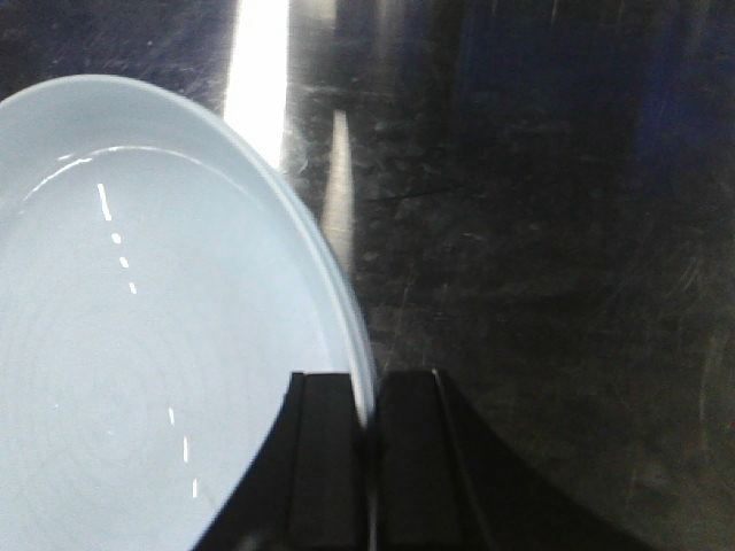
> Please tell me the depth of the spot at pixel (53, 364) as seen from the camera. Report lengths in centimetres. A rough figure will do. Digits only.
16
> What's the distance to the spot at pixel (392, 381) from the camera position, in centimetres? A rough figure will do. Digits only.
10
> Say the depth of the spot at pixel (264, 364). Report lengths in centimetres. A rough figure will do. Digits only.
14
